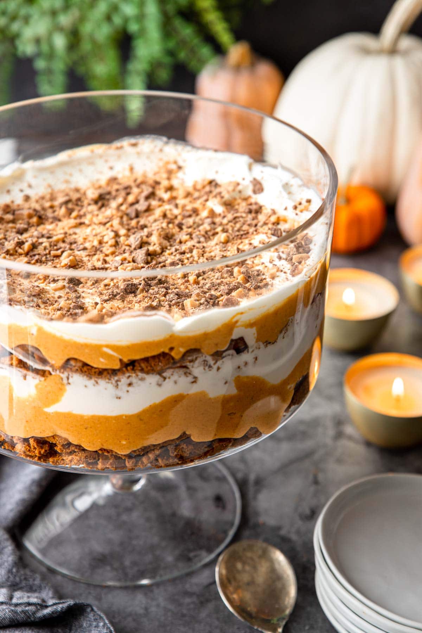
- How long is the candle wax at pixel x=362, y=302 in reality? No need to be exact.
- Estimated 5 cm.
- Compute the real length of the trifle bowl foot base at pixel x=136, y=525. No need to be exact.
- About 14 cm.
- How far from the small orange pumpkin at pixel x=237, y=90 is the lit tea light candle at pixel x=357, y=307? No need to be exact.
- Somewhere around 29 cm.
- which is deeper the lit tea light candle at pixel x=357, y=307 or the small orange pumpkin at pixel x=237, y=90
- The small orange pumpkin is more distant.
- farther from camera: the trifle bowl foot base at pixel x=136, y=525 or the candle wax at pixel x=362, y=302?
- the candle wax
- Looking at the small orange pumpkin at pixel x=237, y=90, how wide is it? No need to be exact.
- Approximately 9 cm.
- What would you say the width of the lit tea light candle at pixel x=357, y=307 is? No need to be exact.
- Somewhere near 6 cm.
